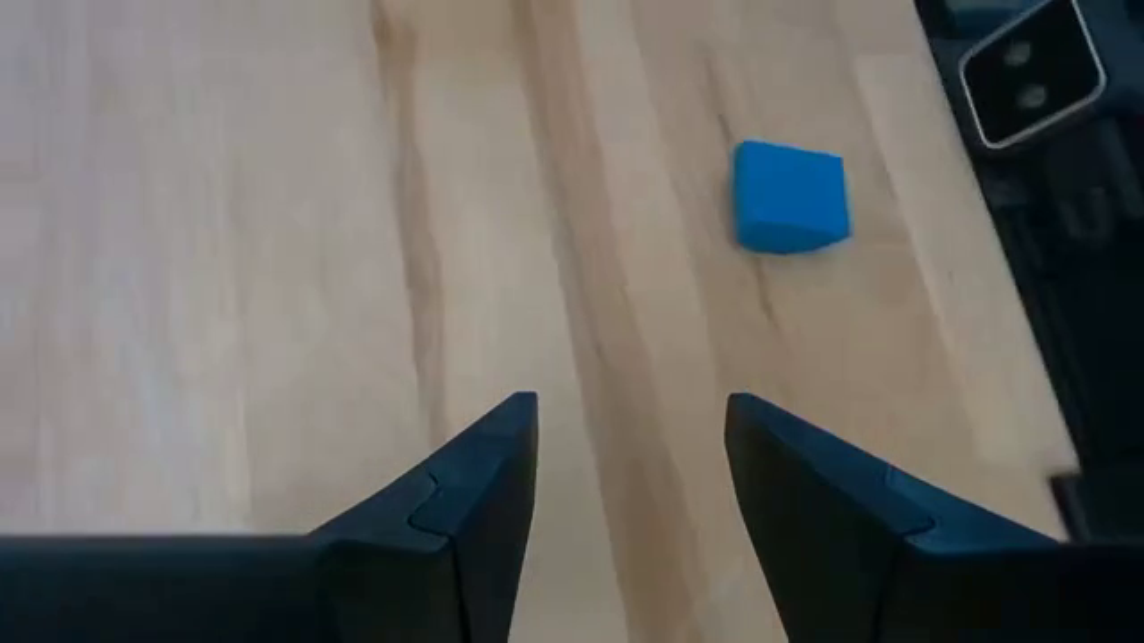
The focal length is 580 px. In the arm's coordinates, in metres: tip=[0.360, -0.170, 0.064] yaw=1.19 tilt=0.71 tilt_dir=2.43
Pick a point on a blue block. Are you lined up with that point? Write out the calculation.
Blue block: pixel (792, 197)
Where the gripper would land if lowered straight down: (553, 459)
Gap right in the picture ≈ 0.073 m
Gap up in the picture ≈ 0.082 m
Picture right, in the arm's axes = (cos(yaw), sin(yaw)) = (cos(1.19), sin(1.19)) = (0.372, 0.928)
Picture up, in the arm's axes = (-sin(yaw), cos(yaw)) = (-0.928, 0.372)
Move = gap right · picture right + gap up · picture up = 0.073 · (0.372, 0.928) + 0.082 · (-0.928, 0.372) = (-0.049, 0.098) m
Goal = tip + move = (0.360, -0.170) + (-0.049, 0.098) = (0.311, -0.072) m
Length of the move = √((-0.049)² + 0.098²) = 0.110 m
Lined up (within 0.02 m)? 0.110 ≥ 0.02, so no
